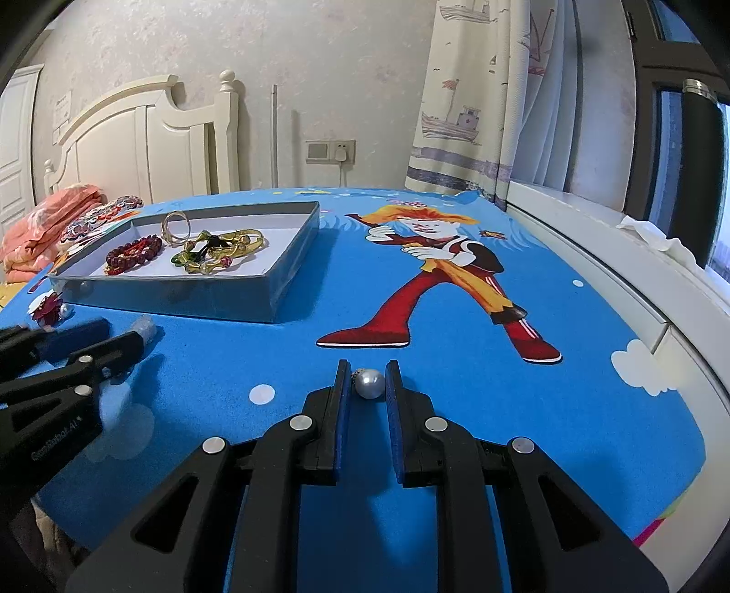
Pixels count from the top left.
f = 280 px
### Work out how far pixel [578, 299] is from pixel [210, 382]. (Unit: inches) Roughly is fine. Leave out the unit.
11

### Give the depth of pixel [200, 458] relative to the camera. (Unit: inches) Roughly is fine. Leave out the unit.
2

### Pixel [385, 300] and pixel [426, 275]: which one is nearer to the camera?
pixel [385, 300]

